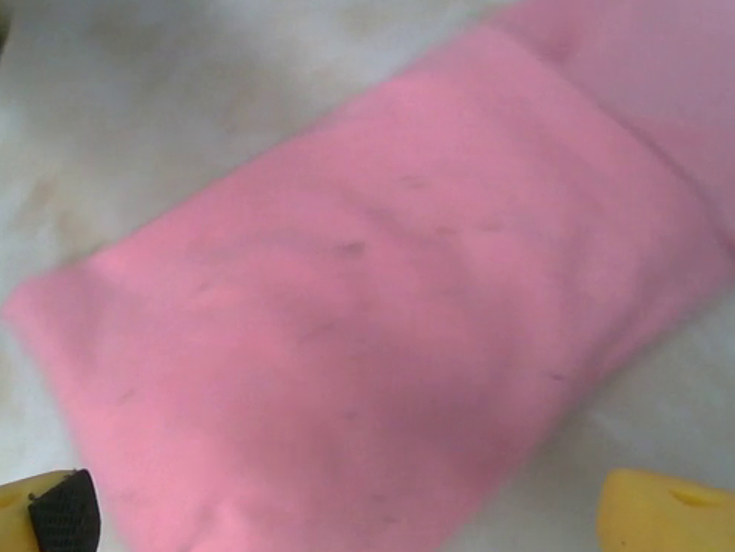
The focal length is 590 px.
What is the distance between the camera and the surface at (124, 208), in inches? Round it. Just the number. 9
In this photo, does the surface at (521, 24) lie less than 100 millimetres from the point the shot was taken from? no
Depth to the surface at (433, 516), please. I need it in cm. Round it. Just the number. 18
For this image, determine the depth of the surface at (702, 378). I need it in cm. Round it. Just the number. 21
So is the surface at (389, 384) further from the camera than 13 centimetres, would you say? yes
